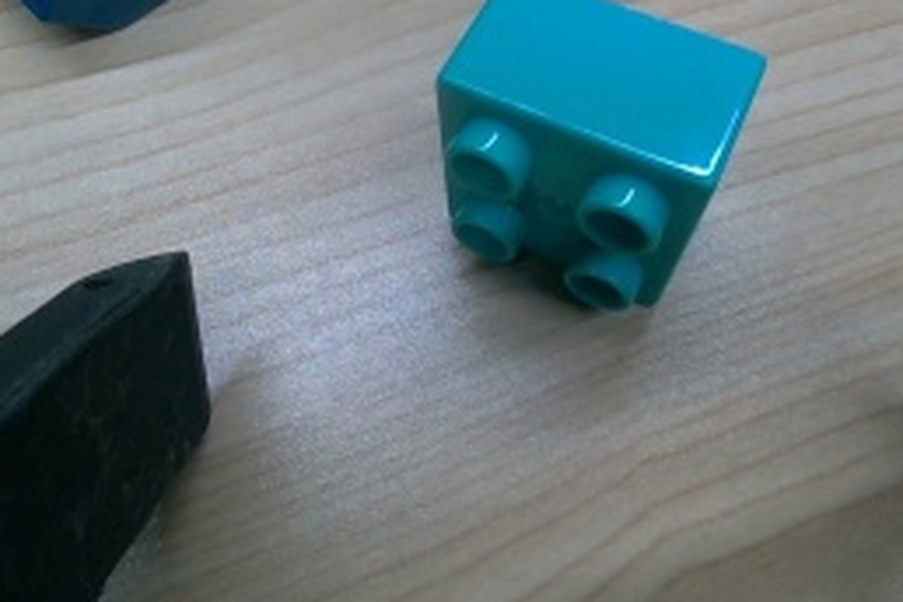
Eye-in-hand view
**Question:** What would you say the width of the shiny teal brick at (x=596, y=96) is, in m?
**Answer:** ~0.031 metres

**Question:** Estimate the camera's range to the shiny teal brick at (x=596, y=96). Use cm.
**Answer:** ~8.1 centimetres

